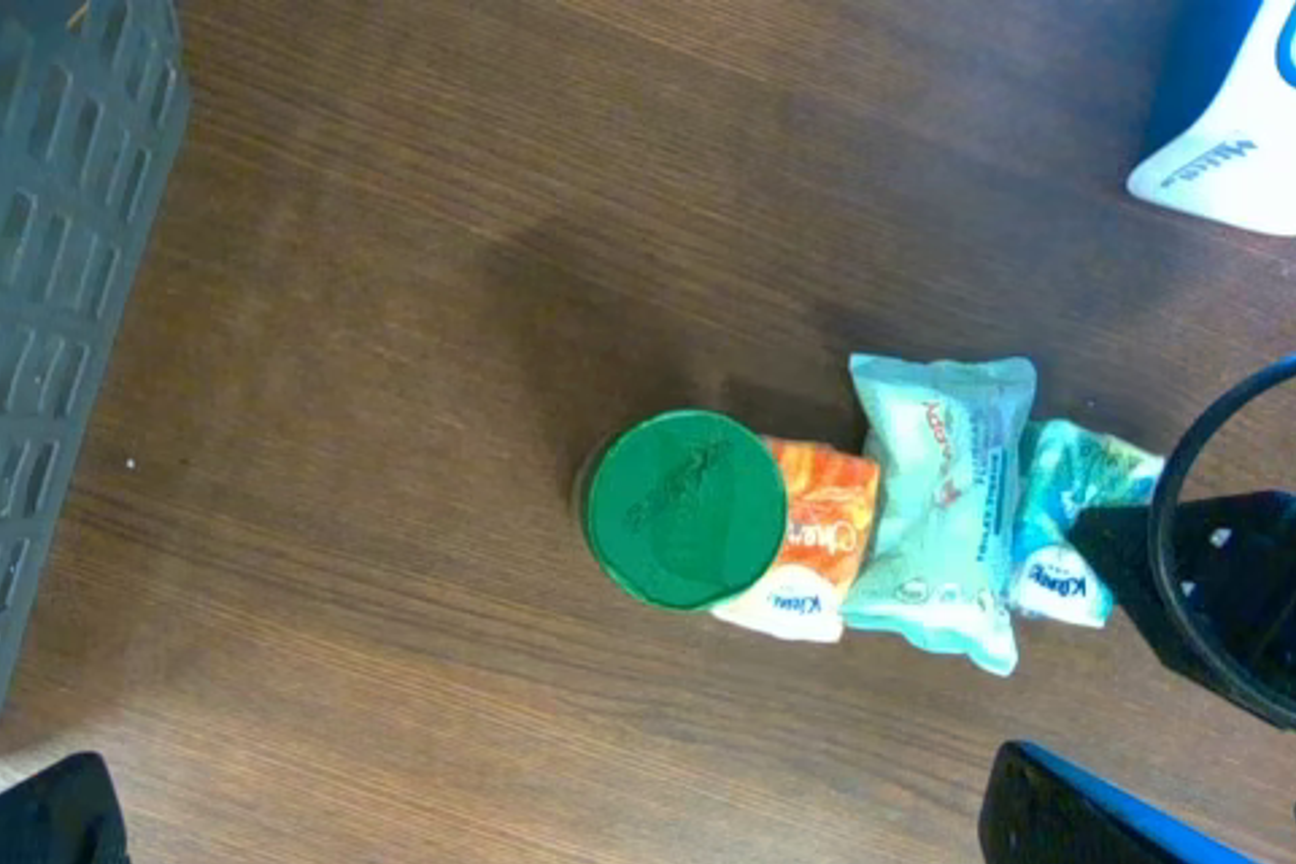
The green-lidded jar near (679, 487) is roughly 2.5 inches across.
